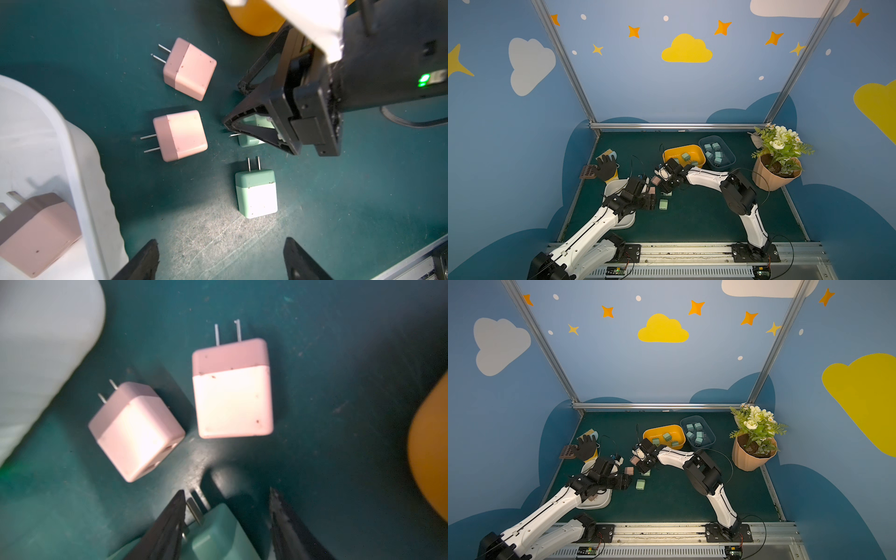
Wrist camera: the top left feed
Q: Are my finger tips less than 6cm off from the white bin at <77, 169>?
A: no
